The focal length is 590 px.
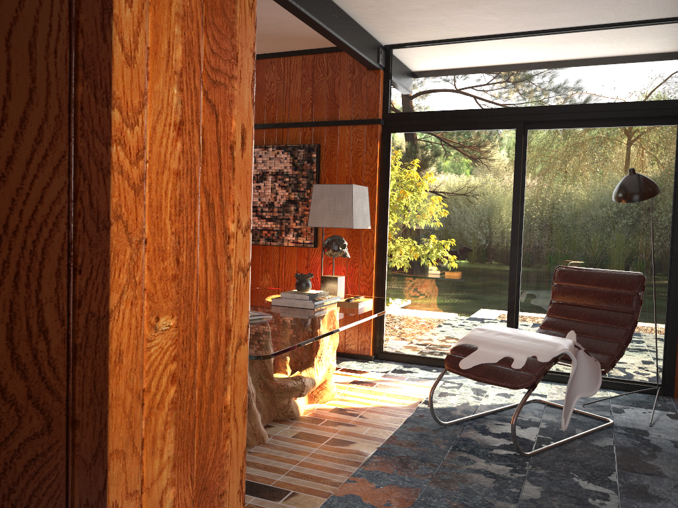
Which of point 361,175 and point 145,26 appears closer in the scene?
point 145,26

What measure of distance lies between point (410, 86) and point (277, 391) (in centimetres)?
277

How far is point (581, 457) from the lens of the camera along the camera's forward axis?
9.55 ft

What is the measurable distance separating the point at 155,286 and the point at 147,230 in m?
0.08

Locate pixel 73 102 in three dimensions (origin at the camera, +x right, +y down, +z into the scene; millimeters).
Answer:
(-304, -173, 673)

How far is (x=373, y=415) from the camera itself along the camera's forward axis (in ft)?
11.3

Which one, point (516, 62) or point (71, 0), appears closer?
point (71, 0)

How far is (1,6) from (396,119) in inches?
169

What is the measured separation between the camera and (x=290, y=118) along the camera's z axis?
5050 millimetres

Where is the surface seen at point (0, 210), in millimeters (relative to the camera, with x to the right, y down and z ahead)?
(-343, -44, 595)

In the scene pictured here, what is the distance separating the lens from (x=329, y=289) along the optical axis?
3.80 m

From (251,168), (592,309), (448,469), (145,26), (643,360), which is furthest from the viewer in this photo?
(643,360)

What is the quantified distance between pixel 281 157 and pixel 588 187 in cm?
245

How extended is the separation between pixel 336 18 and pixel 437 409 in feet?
8.56

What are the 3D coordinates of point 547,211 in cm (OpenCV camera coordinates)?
(155, -31, 437)

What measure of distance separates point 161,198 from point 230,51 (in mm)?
294

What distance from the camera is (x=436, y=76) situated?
462cm

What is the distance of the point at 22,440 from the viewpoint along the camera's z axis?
63cm

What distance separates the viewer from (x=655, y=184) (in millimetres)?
3498

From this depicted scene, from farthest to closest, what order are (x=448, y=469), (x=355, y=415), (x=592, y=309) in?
(x=592, y=309), (x=355, y=415), (x=448, y=469)

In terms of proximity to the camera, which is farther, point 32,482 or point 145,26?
point 145,26

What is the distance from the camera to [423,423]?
334cm

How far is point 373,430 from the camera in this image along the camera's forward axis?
3189mm
